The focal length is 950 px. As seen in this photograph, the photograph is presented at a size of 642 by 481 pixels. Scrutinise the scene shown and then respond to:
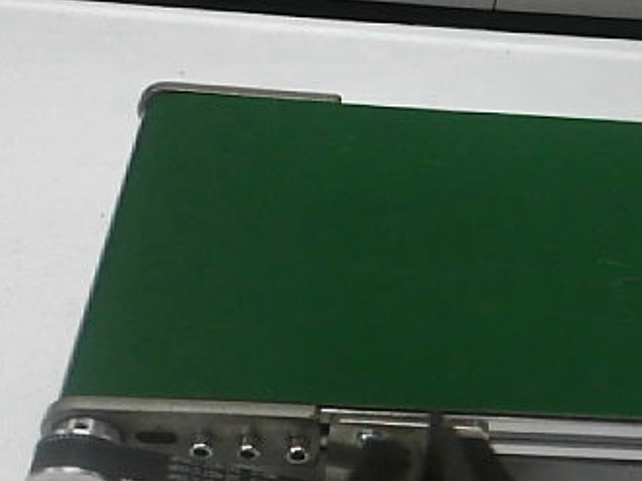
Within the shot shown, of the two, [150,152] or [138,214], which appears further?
[150,152]

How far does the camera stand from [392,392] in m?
0.294

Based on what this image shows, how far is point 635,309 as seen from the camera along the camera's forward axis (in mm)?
318

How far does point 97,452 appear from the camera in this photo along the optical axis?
27.6 centimetres

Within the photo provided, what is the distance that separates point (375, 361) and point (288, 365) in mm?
28

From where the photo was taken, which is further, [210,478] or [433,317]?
[433,317]

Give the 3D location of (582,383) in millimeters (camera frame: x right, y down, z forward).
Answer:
(83, 45, 296)

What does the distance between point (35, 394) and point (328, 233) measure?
0.130 meters

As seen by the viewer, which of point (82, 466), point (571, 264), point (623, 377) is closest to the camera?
point (82, 466)

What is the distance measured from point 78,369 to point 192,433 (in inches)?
1.61

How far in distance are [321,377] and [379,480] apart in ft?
0.619

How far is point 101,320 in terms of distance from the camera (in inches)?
12.31

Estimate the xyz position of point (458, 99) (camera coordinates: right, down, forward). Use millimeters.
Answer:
(74, -76, 511)

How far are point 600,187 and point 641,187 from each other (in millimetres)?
16

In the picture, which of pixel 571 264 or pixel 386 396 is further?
pixel 571 264

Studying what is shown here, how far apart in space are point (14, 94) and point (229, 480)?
29.0cm

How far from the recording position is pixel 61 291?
0.411 m

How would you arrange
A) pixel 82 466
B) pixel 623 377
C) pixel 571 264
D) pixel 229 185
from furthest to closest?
pixel 229 185, pixel 571 264, pixel 623 377, pixel 82 466

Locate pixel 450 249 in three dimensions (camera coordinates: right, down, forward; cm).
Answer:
(4.6, 0.3, 33.8)

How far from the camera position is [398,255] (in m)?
0.335

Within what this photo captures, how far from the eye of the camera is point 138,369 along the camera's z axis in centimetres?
29.8

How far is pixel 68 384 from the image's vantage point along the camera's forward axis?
29.5 cm

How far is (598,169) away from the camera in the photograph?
1.208ft
